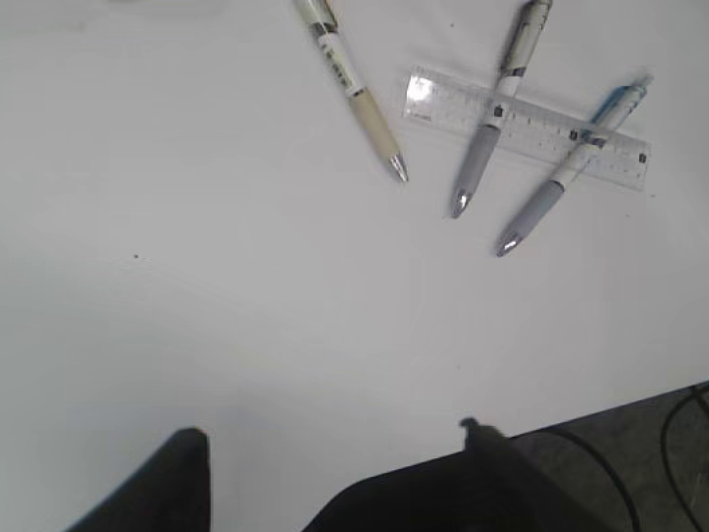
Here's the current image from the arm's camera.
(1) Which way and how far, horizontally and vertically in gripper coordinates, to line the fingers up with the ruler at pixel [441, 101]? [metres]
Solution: Right 0.061 metres, up 0.044 metres.
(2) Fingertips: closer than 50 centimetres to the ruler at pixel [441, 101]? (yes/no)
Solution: Yes.
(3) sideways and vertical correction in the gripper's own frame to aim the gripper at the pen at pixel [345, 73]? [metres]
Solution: Right 0.007 metres, up 0.059 metres.
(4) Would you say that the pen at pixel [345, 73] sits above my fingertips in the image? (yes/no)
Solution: Yes.
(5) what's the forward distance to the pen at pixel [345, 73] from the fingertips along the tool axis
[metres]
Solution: 0.270 metres.
